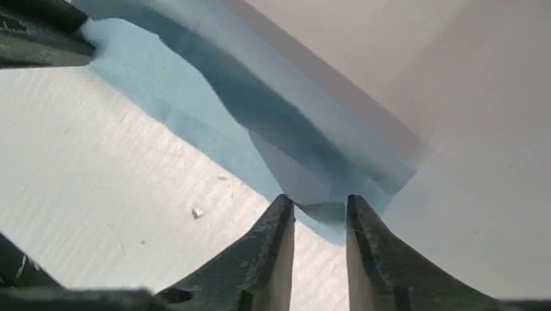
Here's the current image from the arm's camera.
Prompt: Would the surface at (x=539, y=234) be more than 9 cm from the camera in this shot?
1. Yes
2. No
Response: 1.

